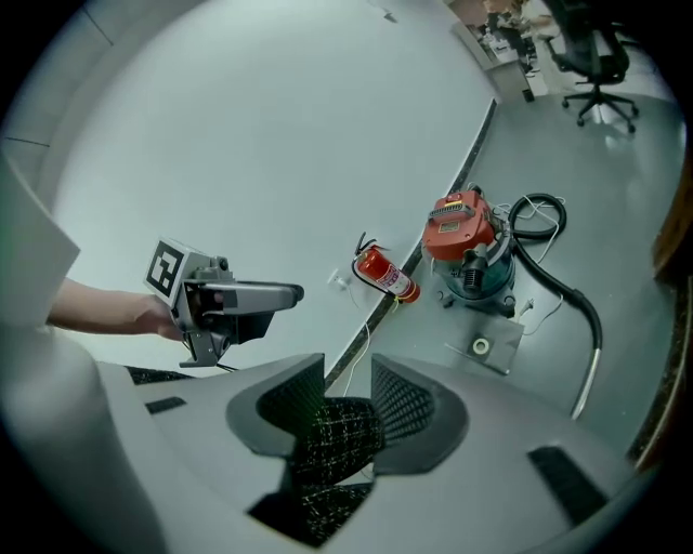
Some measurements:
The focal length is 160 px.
What's the z-distance of the spot at pixel (x=387, y=318) from the camera? (in centimeters) 97.6 centimetres.
Which of the spot at pixel (x=242, y=214) and the spot at pixel (x=403, y=390) is at the front, depth-wise? The spot at pixel (x=403, y=390).
Which one's nearer, the spot at pixel (x=357, y=231) or the spot at pixel (x=262, y=378)? The spot at pixel (x=262, y=378).
what is distance between the spot at pixel (x=262, y=378) and the spot at pixel (x=242, y=214)
(in centimeters) 70.6 centimetres.
Quick one: the spot at pixel (x=327, y=314) nearer the lens than the spot at pixel (x=339, y=176)? Return a boolean. False
What distance separates the spot at pixel (x=387, y=318) from the spot at pixel (x=403, y=390)? (in centimeters) 95.8 centimetres.
